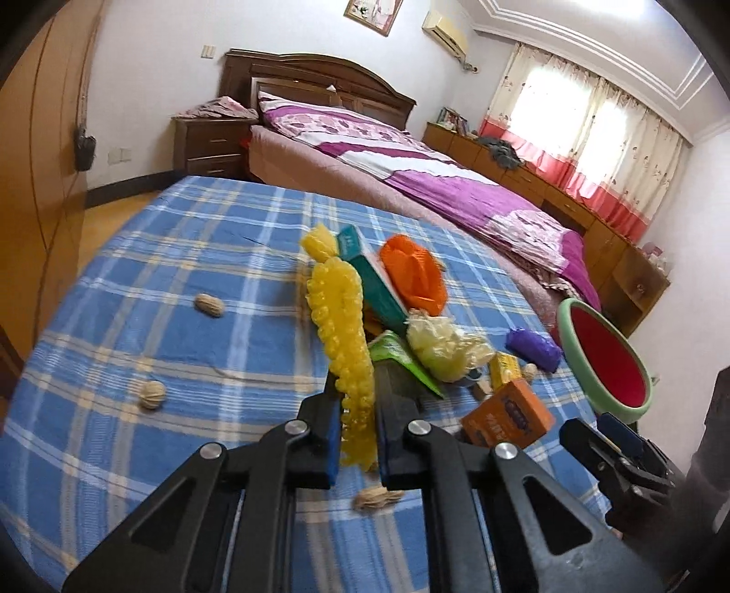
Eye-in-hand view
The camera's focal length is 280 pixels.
<question>How much extra depth does the surface at (446, 153) have over the surface at (393, 446)? Answer in cm. No need to be exact. Leave out the unit.</question>
<answer>291</answer>
<question>How much extra depth does the surface at (509, 99) have over the surface at (222, 119)? Answer in cm. No need to be exact. Leave out the unit.</question>
<answer>120</answer>
<question>How much extra depth does the surface at (243, 167) have over the surface at (360, 353)? Answer in cm. No need to be exact. Leave out the unit.</question>
<answer>139</answer>
